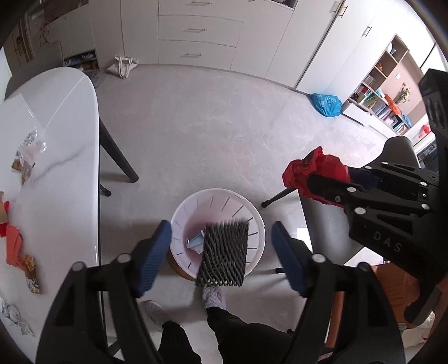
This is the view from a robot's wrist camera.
The pale blue scrap at 196,241 has a depth from the camera of 590 mm.
The camera sees the white bin at 252,213 at a depth of 472 mm.
Comparing the surface at 216,172 and the surface at 228,102, the smaller distance from the camera belongs to the surface at 216,172.
Ranking the surface at 330,221 and the surface at 302,141 by depth, the farther comes out as the surface at 302,141.
